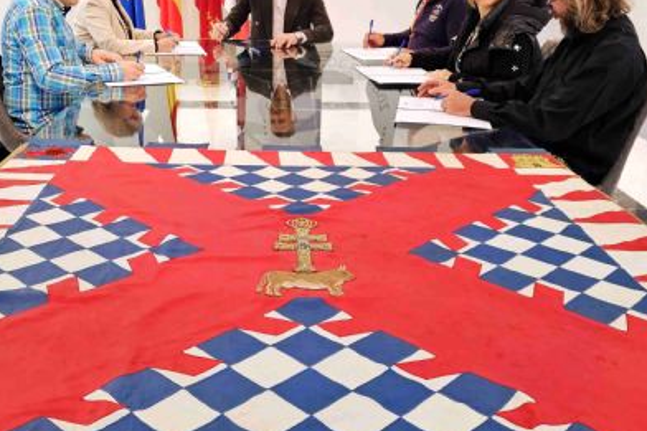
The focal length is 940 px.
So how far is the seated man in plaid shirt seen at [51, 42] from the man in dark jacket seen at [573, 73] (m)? Estimated: 1.70m.
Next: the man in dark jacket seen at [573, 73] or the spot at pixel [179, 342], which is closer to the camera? The spot at pixel [179, 342] sits closer.
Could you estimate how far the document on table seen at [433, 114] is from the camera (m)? It's about 2.94m away.
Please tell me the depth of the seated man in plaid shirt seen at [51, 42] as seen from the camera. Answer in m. About 3.17m.
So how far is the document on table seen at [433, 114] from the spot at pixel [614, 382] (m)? My estimate is 1.54m.
